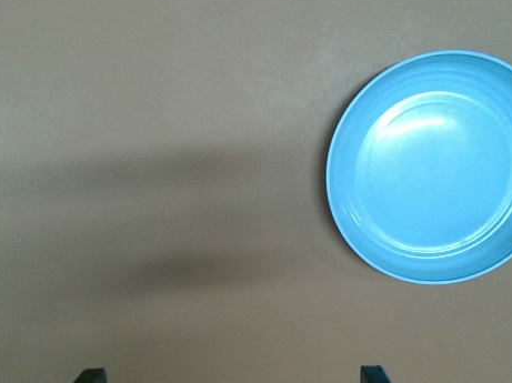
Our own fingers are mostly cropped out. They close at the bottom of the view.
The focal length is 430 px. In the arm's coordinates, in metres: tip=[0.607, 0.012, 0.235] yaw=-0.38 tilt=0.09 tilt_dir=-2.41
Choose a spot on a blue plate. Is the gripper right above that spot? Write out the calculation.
Blue plate: pixel (444, 158)
Spot straight below the gripper: (259, 229)
Error right in the image ≈ 0.163 m
Error up in the image ≈ 0.065 m
Image right, in the arm's axes = (cos(yaw), sin(yaw)) = (cos(-0.38), sin(-0.38)) = (0.929, -0.371)
Image up, in the arm's axes = (-sin(yaw), cos(yaw)) = (0.371, 0.929)
Move = error right · image right + error up · image up = 0.163 · (0.929, -0.371) + 0.065 · (0.371, 0.929) = (0.176, 0.000) m
New position = tip + move = (0.607, 0.012) + (0.176, 0.000) = (0.783, 0.012) m
Distance to move = √(0.176² + 0.000²) = 0.176 m
Lined up (within 0.02 m)? 0.176 ≥ 0.02, so no
